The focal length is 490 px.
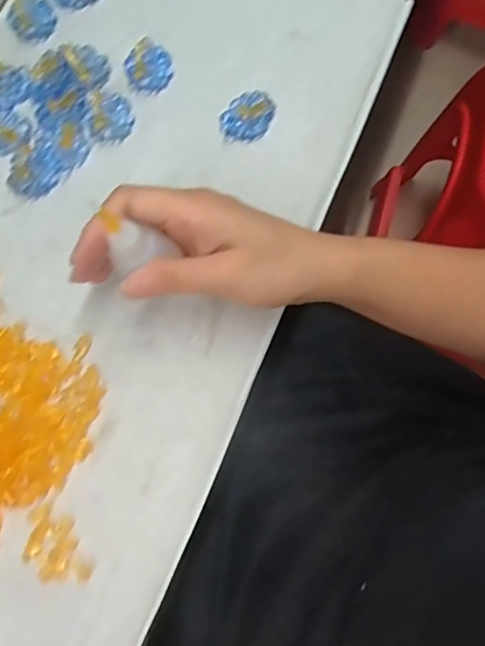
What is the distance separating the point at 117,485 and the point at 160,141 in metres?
0.21

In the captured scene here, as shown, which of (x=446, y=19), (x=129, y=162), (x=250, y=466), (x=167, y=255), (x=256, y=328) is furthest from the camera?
(x=446, y=19)

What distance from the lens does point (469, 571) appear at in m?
0.20

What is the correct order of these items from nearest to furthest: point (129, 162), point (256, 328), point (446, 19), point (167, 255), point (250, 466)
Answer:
point (167, 255) → point (256, 328) → point (129, 162) → point (250, 466) → point (446, 19)

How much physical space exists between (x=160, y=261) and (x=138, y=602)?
0.564 ft

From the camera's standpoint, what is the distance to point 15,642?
0.24m

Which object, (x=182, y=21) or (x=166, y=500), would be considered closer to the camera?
(x=166, y=500)

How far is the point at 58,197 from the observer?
312 mm

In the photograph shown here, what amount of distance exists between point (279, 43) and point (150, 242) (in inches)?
7.51

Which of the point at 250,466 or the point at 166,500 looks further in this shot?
the point at 250,466

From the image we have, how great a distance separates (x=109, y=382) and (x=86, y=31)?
24.5 cm

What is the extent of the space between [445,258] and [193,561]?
0.26 meters

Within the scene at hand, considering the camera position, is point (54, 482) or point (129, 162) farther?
point (129, 162)

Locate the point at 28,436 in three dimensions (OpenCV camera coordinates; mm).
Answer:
(-116, 62, 267)

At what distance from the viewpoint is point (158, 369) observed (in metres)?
0.28

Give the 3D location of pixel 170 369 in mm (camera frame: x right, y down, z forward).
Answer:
(-41, 27, 282)

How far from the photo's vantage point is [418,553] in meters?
0.22

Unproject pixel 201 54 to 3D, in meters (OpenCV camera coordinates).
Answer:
(-0.028, -0.182, 0.334)

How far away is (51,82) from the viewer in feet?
1.03

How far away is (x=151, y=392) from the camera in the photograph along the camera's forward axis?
0.28 meters

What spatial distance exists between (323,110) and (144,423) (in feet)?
0.75

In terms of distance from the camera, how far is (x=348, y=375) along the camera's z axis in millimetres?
363

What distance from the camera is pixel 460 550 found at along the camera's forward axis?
210 mm
